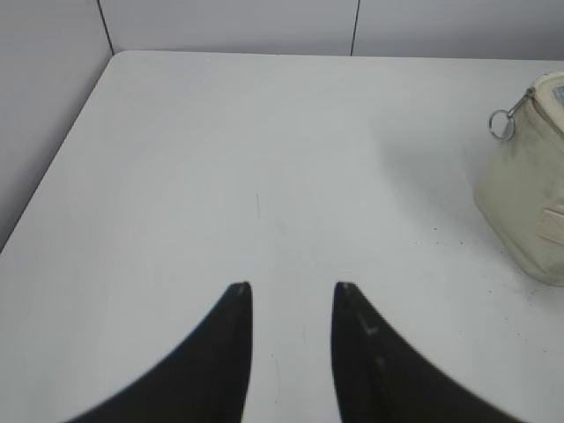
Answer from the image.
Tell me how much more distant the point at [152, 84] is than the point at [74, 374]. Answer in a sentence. Subtracting the depth of the point at [74, 374] from that of the point at [152, 84] gives 28.2 cm.
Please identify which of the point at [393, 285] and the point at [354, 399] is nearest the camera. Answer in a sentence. In the comparison between the point at [393, 285] and the point at [354, 399], the closer to the camera is the point at [354, 399].
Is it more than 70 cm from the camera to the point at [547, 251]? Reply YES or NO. NO
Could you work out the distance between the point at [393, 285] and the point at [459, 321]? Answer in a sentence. In the real scene, the point at [393, 285] and the point at [459, 321] are separated by 6.4 cm, point to point.
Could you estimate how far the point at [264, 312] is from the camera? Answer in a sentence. The range from the camera to the point at [264, 312] is 39.1 cm.
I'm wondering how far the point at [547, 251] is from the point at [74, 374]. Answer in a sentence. The point at [74, 374] and the point at [547, 251] sit about 41.8 cm from each other.
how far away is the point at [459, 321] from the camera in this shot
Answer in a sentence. The camera's distance to the point at [459, 321] comes out to 39.3 cm.
